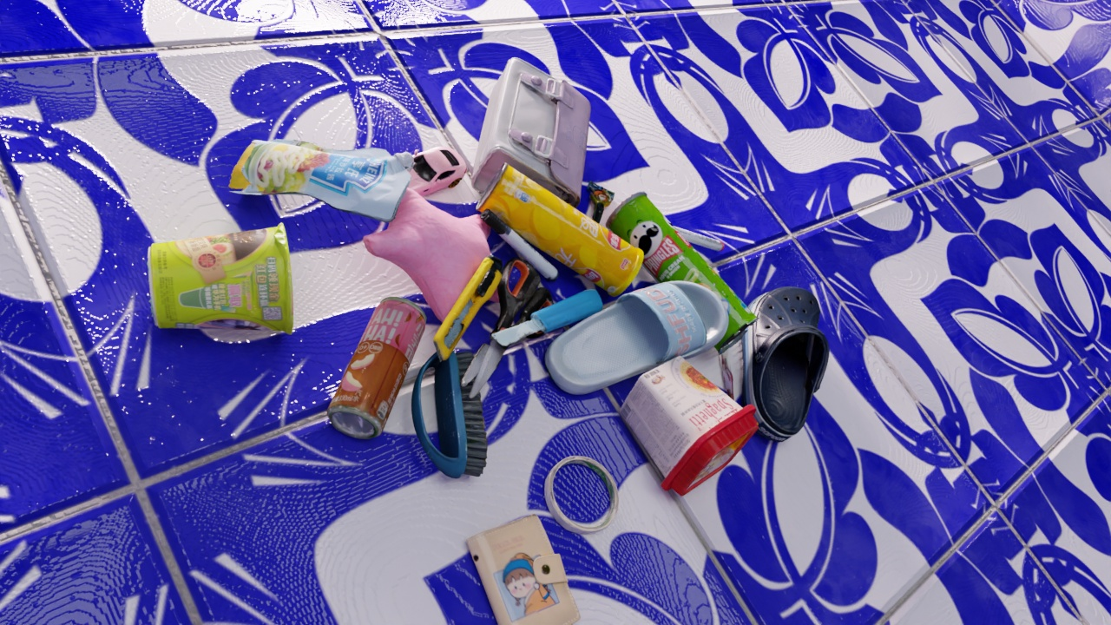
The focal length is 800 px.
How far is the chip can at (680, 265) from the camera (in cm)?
106.8
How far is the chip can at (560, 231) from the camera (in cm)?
100.7
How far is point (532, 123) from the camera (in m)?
1.03
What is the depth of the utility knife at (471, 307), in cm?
86.4
